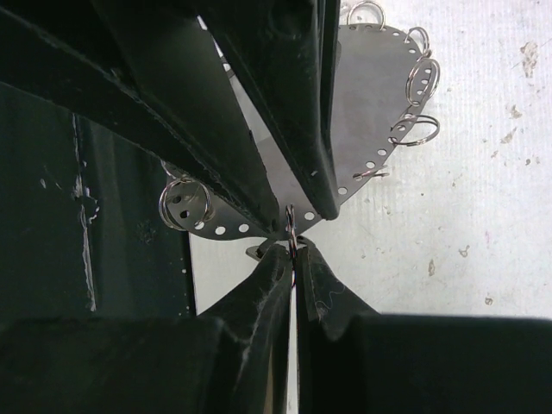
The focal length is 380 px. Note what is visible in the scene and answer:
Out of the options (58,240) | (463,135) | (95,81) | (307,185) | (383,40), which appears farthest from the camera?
(58,240)

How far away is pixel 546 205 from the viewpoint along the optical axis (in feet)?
0.758

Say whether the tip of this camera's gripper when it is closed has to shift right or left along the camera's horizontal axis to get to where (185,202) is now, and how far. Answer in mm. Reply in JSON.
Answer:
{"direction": "left", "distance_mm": 45}

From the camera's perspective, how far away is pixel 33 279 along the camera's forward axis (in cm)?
25.5

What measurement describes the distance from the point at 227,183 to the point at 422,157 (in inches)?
6.66

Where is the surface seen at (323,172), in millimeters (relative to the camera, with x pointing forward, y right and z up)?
(109, 14, 10)

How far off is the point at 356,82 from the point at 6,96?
22.0 centimetres

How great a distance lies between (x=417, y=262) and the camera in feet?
0.784

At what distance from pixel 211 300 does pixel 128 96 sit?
191 mm

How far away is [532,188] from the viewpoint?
231 millimetres

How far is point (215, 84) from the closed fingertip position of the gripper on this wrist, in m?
0.073

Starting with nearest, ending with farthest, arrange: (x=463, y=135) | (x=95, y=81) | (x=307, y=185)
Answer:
(x=95, y=81)
(x=307, y=185)
(x=463, y=135)

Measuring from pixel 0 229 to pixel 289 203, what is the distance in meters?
0.207

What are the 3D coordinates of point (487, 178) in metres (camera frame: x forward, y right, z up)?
(0.232, 0.137, 0.018)

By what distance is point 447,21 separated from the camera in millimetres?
227

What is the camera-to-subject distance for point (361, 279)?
0.242m

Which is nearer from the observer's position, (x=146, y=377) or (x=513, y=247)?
(x=146, y=377)

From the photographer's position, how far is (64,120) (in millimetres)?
246

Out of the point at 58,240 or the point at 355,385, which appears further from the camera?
the point at 58,240

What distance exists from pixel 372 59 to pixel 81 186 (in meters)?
0.196

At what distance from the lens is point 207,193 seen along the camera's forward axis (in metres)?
0.159

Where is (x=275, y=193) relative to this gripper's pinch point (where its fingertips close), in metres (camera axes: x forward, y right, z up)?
(0.016, -0.007, 0.024)

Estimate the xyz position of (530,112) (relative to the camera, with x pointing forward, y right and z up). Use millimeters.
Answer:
(228, 163, 61)

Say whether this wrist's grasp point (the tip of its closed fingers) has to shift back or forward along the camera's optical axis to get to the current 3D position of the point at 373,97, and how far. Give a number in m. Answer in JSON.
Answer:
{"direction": "forward", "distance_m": 0.038}

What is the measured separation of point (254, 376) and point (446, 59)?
0.780 feet

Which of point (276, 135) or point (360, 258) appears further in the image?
point (360, 258)

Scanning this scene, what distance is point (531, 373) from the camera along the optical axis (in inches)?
1.16
